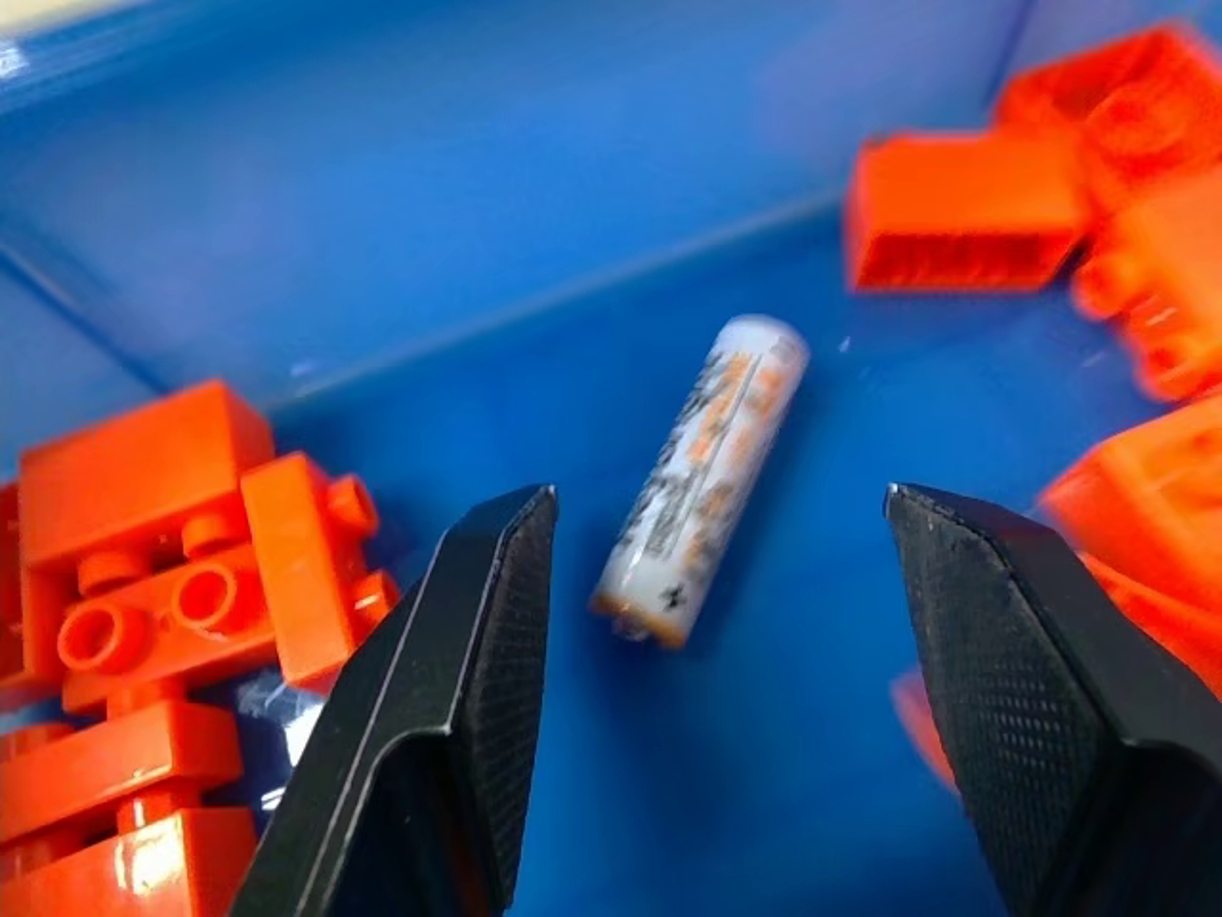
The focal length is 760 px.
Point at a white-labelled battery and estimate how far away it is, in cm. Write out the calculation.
Position in the image: (669, 553)
Edges: (658, 459), (748, 498)
Span in pixels = √((748 − 658)² + (498 − 459)²) = 98 px
Real span ≈ 1.4 cm
Distance = focal length × real span / span in pixels = 760 × 1.4 / 98 = 10.9 cm
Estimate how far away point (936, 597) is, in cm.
8.7
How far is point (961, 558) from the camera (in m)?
0.081
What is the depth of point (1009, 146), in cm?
12.7
